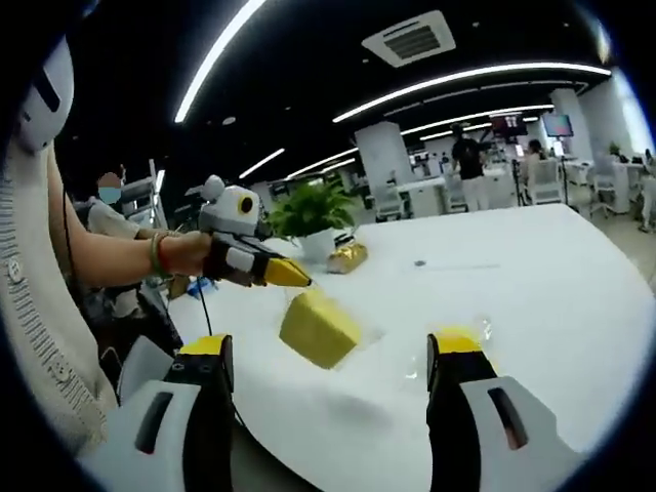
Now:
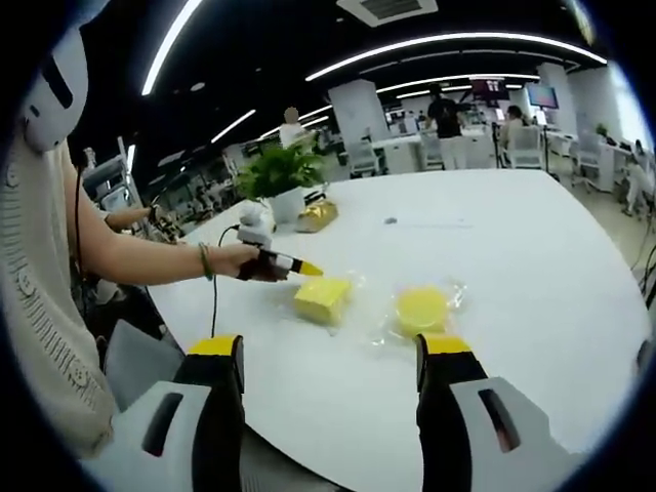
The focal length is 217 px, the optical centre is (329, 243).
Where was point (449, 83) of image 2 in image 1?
[470, 122]
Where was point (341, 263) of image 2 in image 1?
[372, 303]
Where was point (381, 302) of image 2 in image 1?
[412, 340]
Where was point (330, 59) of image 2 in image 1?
[356, 101]
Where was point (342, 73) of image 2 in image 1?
[368, 115]
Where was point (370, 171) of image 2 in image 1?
[395, 215]
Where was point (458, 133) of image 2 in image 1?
[480, 173]
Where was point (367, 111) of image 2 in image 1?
[392, 153]
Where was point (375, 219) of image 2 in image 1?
[404, 262]
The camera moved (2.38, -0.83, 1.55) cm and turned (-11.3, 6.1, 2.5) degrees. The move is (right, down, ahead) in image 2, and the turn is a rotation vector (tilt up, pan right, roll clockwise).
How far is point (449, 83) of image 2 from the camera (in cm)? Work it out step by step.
In image 1: (470, 122)
Lens distortion: too large to triangulate
Estimated depth ≈ 377.9 cm
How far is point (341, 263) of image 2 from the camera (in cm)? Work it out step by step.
In image 1: (372, 303)
Lens distortion: small
With the camera's turn undone = (372, 303) rotated by (11.3, -6.1, -2.5) degrees = (349, 257)
Disparity in x = 349 - 341 = 8 px, too small to triangulate
Estimated depth ≈ 50.9 cm
